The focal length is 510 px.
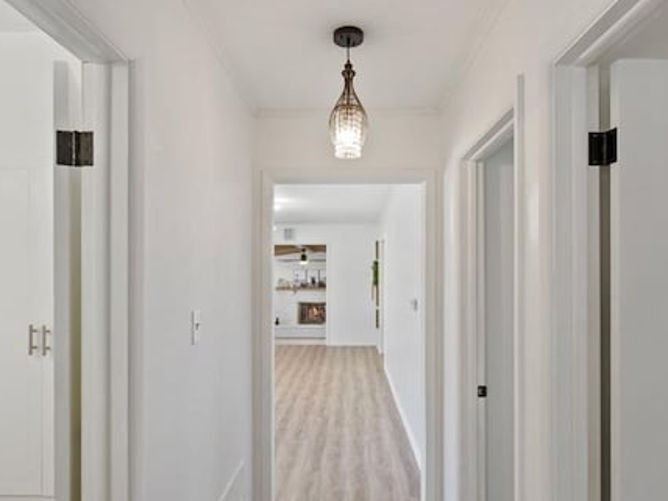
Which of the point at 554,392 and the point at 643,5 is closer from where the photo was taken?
the point at 643,5

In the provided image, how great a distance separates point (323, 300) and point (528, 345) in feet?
34.9

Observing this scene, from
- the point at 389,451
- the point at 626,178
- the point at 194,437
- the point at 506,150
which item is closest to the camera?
the point at 626,178

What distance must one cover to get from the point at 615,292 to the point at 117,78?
1.35 metres

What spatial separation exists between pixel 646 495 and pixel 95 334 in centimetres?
139

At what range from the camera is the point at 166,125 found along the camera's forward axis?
1555 millimetres

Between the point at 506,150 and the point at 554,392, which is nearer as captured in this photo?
the point at 554,392

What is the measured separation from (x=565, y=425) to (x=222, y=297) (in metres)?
1.47

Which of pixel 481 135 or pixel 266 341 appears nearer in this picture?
pixel 481 135

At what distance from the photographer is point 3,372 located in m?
1.89

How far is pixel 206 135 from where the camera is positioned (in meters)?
2.01

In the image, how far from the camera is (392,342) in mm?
6431

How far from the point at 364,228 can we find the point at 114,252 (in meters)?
8.43

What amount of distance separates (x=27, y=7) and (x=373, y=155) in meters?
2.11

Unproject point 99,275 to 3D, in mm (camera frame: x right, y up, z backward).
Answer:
(-602, -65, -1300)

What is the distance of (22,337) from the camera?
74.3 inches

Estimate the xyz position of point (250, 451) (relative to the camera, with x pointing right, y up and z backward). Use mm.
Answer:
(-471, -1138, -2819)

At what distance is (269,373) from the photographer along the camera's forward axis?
294 cm

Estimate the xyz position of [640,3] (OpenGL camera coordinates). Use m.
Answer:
(0.60, 0.48, -1.00)

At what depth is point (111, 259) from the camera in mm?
1320

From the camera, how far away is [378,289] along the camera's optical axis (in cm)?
929

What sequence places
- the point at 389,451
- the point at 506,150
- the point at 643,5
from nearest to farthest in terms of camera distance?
the point at 643,5, the point at 506,150, the point at 389,451

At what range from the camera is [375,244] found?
9.52 meters
